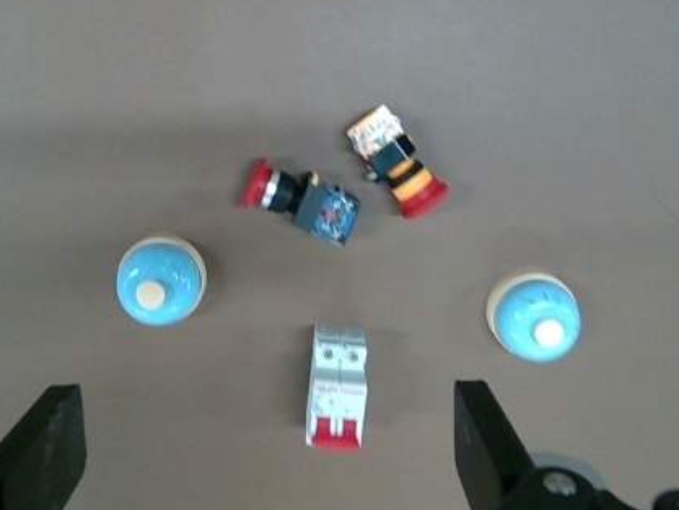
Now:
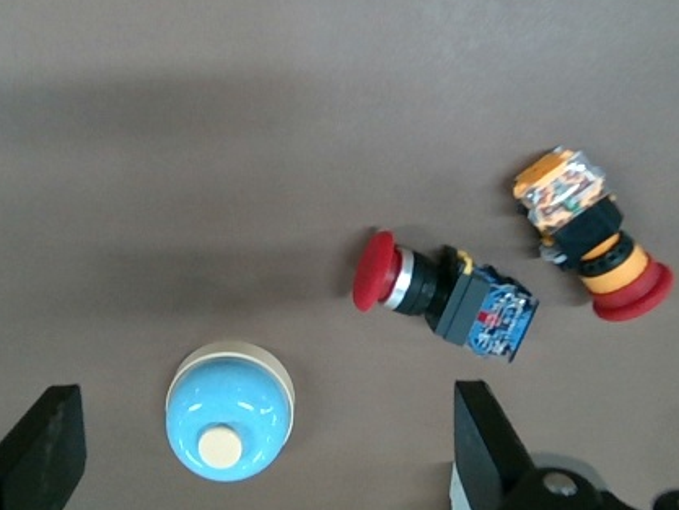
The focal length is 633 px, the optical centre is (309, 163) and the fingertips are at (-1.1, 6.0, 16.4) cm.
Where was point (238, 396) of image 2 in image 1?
[164, 266]
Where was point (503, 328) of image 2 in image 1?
[338, 221]
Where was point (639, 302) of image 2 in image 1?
[421, 203]
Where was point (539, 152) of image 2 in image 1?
[368, 109]
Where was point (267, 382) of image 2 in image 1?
[185, 258]
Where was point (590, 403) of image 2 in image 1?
[404, 281]
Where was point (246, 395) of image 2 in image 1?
[170, 265]
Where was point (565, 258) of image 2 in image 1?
[377, 175]
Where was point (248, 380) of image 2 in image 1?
[171, 256]
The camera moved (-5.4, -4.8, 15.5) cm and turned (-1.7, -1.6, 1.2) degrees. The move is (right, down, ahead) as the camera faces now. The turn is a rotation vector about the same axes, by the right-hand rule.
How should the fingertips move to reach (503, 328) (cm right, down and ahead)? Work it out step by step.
Same point in image 1: (338, 221)
Lens distortion: small
Without the rotation = (338, 221) rotated by (1.7, 1.6, -1.2) degrees = (357, 201)
Disparity in x = 357 − 503 = -146 px
Pixels from centre = 357 − 309 = 48 px
Depth = (focal length × move right − pixels from centre × move ahead) ÷ disparity = (633 × (-5.4) − 48 × 15.5) ÷ (-146) = (-3418.2 − 744) ÷ (-146) = -4162.2 ÷ (-146) = 28.5 cm
Right of the camera = (x − centre x) × depth ÷ focal length = (503 − 309) × 28.5 ÷ 633 = 8.7 cm
Down from the camera = (y − centre y) × depth ÷ focal length = (328 − 163) × 28.5 ÷ 633 = 7.4 cm
Offset = (right, down, depth) − fingertips = (8.7, 7.4, 28.5) − (-1.1, 6.0, 16.4) = (9.8, 1.4, 12.1) cm
Between the fingers? no
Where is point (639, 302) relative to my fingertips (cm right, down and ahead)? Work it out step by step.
Same point in image 1: (421, 203)
Lens distortion: small
Without the rotation = (421, 203) rotated by (1.7, 1.6, -1.2) degrees = (440, 182)
Disparity in x = 440 − 639 = -199 px
Pixels from centre = 440 − 309 = 131 px
Depth = (focal length × move right − pixels from centre × move ahead) ÷ disparity = (633 × (-5.4) − 131 × 15.5) ÷ (-199) = (-3418.2 − 2030.5) ÷ (-199) = -5448.7 ÷ (-199) = 27.4 cm
Right of the camera = (x − centre x) × depth ÷ focal length = (639 − 309) × 27.4 ÷ 633 = 14.3 cm
Down from the camera = (y − centre y) × depth ÷ focal length = (302 − 163) × 27.4 ÷ 633 = 6.0 cm
Offset = (right, down, depth) − fingertips = (14.3, 6.0, 27.4) − (-1.1, 6.0, 16.4) = (15.4, 0.0, 11.0) cm
Between the fingers? no
